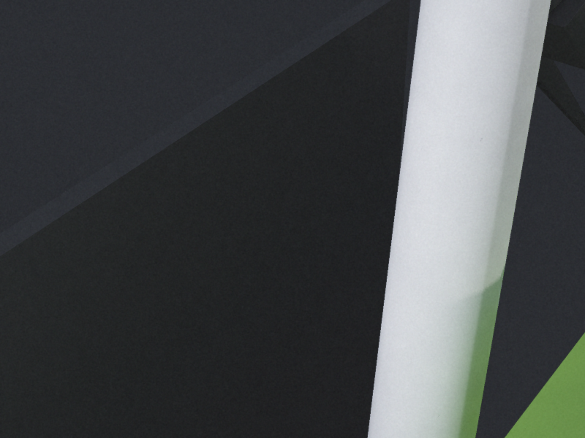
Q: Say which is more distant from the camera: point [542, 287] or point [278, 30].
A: Point [278, 30].
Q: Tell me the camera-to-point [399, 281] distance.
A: Approx. 54.7 cm.
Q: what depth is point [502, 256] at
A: Approx. 53.8 cm.
